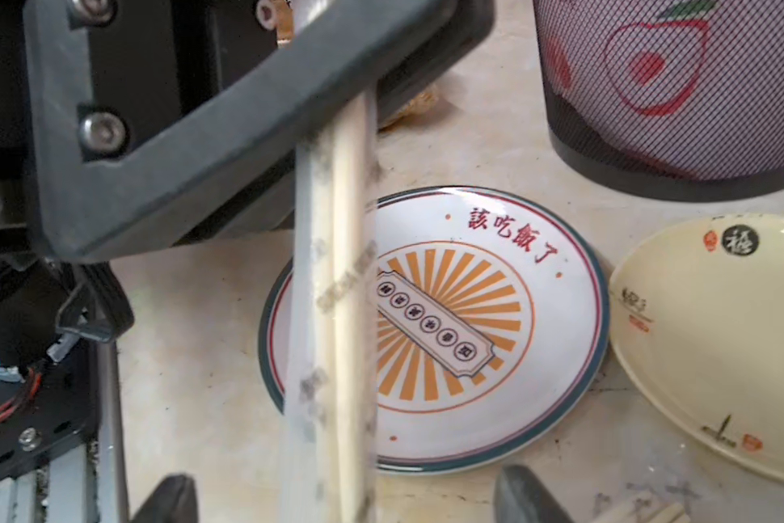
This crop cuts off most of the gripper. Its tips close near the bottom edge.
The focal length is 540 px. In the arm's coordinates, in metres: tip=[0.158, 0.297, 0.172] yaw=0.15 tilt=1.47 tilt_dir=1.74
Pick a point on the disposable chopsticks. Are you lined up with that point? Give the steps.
Disposable chopsticks: at (342, 319)
Spot straight below the gripper: (342, 518)
Error right in the picture: about 0.008 m
Error up in the picture: about 0.009 m
Picture right, in the arm's axes = (cos(yaw), sin(yaw)) = (cos(0.15), sin(0.15)) = (0.989, 0.149)
Picture up, in the arm's axes = (-sin(yaw), cos(yaw)) = (-0.149, 0.989)
Move = error right * picture right + error up * picture up = 0.008 * (0.989, 0.149) + 0.009 * (-0.149, 0.989) = (0.007, 0.010) m
Target = tip + move = (0.158, 0.297) + (0.007, 0.010) = (0.165, 0.307) m
Length of the move = sqrt(0.007^2 + 0.010^2) = 0.012 m
Lined up (within 0.02 m)? 0.012 < 0.02, so yes
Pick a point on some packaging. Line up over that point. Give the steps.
Packaging: at (301, 402)
Spot straight below the gripper: (342, 518)
Error right in the picture: about -0.001 m
Error up in the picture: about 0.004 m
Picture right, in the arm's axes = (cos(yaw), sin(yaw)) = (cos(0.15), sin(0.15)) = (0.989, 0.149)
Picture up, in the arm's axes = (-sin(yaw), cos(yaw)) = (-0.149, 0.989)
Move = error right * picture right + error up * picture up = -0.001 * (0.989, 0.149) + 0.004 * (-0.149, 0.989) = (-0.002, 0.004) m
Target = tip + move = (0.158, 0.297) + (-0.002, 0.004) = (0.156, 0.301) m
Length of the move = sqrt((-0.002)^2 + 0.004^2) = 0.004 m
Lined up already (within 0.02 m)? 0.004 < 0.02, so yes
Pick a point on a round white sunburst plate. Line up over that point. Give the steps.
Round white sunburst plate: at (448, 326)
Spot straight below the gripper: (342, 518)
Error right in the picture: about 0.029 m
Error up in the picture: about 0.184 m
Picture right, in the arm's axes = (cos(yaw), sin(yaw)) = (cos(0.15), sin(0.15)) = (0.989, 0.149)
Picture up, in the arm's axes = (-sin(yaw), cos(yaw)) = (-0.149, 0.989)
Move = error right * picture right + error up * picture up = 0.029 * (0.989, 0.149) + 0.184 * (-0.149, 0.989) = (0.001, 0.186) m
Target = tip + move = (0.158, 0.297) + (0.001, 0.186) = (0.159, 0.483) m
Length of the move = sqrt(0.001^2 + 0.186^2) = 0.186 m
Lined up already (within 0.02 m)? 0.186 >= 0.02, so no
